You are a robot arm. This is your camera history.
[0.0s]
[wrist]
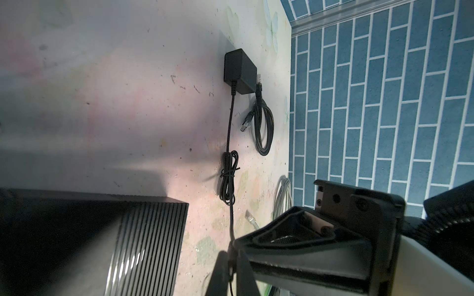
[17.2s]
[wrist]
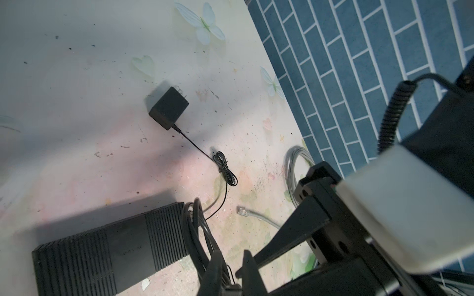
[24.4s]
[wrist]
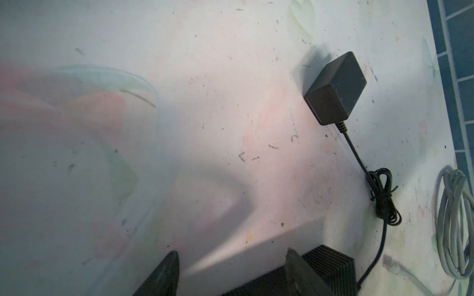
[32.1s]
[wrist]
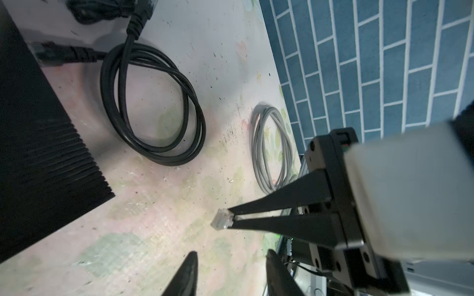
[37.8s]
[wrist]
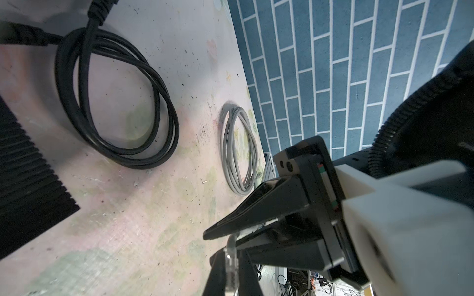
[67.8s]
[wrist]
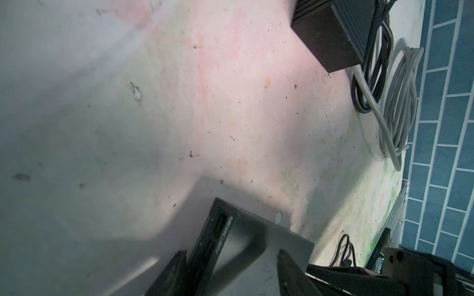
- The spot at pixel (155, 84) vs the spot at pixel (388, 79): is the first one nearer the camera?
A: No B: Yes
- B: Yes
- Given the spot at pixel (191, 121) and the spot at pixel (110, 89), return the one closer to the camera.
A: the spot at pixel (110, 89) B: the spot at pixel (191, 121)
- A: the spot at pixel (110, 89)
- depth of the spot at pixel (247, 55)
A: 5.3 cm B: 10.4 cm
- B: 10.4 cm
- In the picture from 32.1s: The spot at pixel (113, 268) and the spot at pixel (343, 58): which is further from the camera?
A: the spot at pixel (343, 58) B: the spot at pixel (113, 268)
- A: the spot at pixel (343, 58)
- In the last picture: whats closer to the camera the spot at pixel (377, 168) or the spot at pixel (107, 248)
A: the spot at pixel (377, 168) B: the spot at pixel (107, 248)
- B: the spot at pixel (107, 248)
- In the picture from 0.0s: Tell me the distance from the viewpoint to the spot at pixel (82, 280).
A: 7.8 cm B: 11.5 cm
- A: 7.8 cm
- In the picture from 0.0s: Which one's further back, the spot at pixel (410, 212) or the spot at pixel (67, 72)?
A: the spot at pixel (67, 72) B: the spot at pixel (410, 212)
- B: the spot at pixel (410, 212)
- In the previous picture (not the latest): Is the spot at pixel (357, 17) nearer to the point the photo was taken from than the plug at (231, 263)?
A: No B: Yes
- A: No
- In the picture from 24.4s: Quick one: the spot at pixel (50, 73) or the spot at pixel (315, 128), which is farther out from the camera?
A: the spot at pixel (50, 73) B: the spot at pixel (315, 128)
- B: the spot at pixel (315, 128)
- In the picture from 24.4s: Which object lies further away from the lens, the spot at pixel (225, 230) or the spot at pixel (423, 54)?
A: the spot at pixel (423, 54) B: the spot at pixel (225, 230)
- A: the spot at pixel (423, 54)
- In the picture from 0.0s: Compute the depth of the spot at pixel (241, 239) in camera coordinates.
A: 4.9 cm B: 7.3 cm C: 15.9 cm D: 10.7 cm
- D: 10.7 cm
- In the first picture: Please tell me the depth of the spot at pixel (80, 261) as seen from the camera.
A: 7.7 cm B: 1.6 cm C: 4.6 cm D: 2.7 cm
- A: 7.7 cm
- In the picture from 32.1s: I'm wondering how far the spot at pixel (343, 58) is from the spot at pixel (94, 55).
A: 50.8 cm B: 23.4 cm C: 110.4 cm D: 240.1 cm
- A: 50.8 cm
